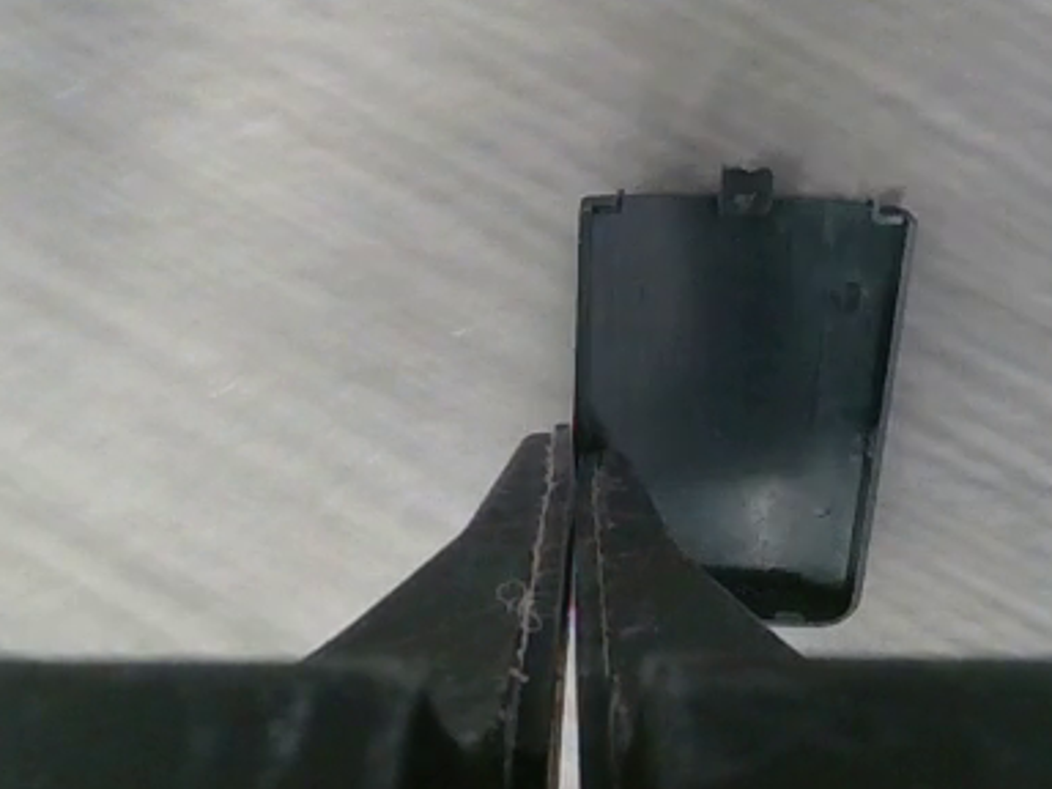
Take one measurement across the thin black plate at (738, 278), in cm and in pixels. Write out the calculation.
True size: about 3.7 cm
Edges: (576, 368), (885, 412)
Size in pixels = sqrt((885 - 576)^2 + (412 - 368)^2) = 312 px
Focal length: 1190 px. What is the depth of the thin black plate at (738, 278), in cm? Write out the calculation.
Depth = focal length * true size / size in pixels = 1190 * 3.7 / 312 = 14.1 cm
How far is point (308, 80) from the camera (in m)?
0.151
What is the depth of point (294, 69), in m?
0.151
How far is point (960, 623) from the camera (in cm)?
16.2
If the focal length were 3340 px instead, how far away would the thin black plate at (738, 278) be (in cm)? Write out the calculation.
Depth = focal length * true size / size in pixels = 3340 * 3.7 / 312 = 39.6 cm
